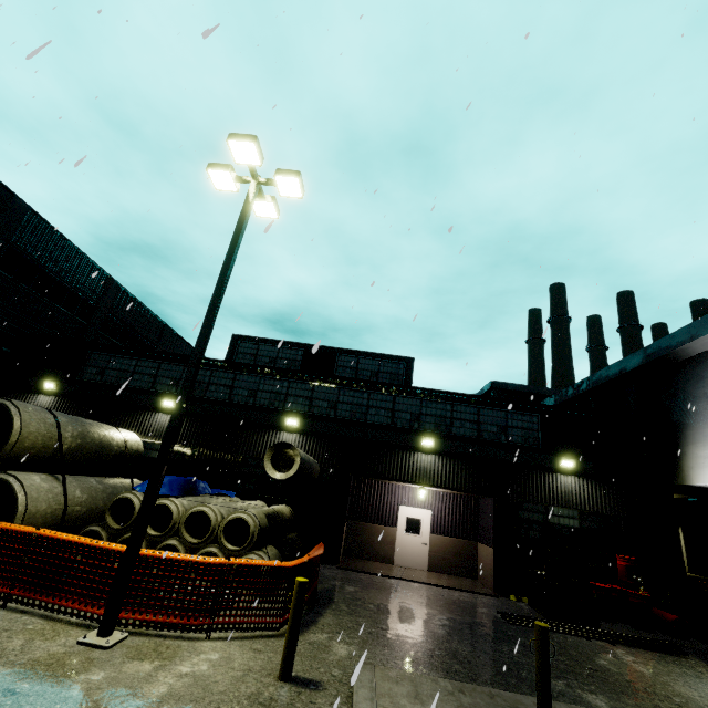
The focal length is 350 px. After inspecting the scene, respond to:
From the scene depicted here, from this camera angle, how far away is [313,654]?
253 inches

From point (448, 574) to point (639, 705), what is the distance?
9.69 meters

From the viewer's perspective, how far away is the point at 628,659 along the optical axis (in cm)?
883

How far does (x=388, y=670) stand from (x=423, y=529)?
434 inches

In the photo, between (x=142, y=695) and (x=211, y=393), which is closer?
(x=142, y=695)

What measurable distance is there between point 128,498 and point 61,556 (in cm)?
339

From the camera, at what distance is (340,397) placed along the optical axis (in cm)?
1673

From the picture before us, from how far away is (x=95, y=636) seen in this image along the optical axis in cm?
564

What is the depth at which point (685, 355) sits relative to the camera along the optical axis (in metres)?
14.6

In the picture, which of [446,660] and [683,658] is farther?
[683,658]

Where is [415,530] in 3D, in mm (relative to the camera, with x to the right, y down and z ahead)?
(2826, 8123, 16297)

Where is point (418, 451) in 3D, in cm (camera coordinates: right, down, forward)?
(285, 431, 1559)

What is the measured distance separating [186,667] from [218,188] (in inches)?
401

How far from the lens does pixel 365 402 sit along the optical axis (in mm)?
16625

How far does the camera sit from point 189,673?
17.1ft

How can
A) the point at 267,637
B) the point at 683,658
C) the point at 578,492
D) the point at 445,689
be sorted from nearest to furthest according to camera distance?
1. the point at 445,689
2. the point at 267,637
3. the point at 683,658
4. the point at 578,492

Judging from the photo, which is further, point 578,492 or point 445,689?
point 578,492

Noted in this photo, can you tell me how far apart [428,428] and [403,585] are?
20.3 feet

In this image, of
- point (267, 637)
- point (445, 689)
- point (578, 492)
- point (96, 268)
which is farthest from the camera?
point (96, 268)

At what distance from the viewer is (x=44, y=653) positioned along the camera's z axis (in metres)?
5.11

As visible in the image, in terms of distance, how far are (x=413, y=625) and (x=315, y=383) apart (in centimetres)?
1029

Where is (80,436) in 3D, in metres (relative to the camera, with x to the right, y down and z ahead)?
(-8.61, 2.59, 11.13)

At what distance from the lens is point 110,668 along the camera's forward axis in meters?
5.00
